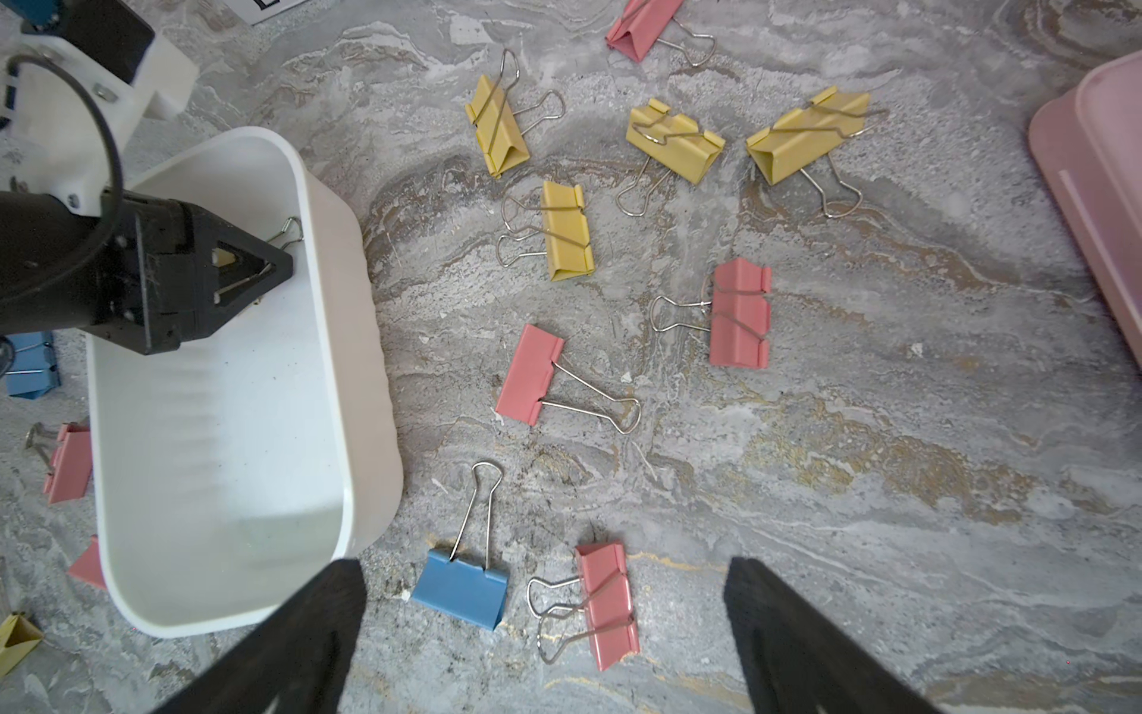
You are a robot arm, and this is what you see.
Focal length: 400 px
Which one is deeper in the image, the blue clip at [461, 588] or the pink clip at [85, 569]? pink clip
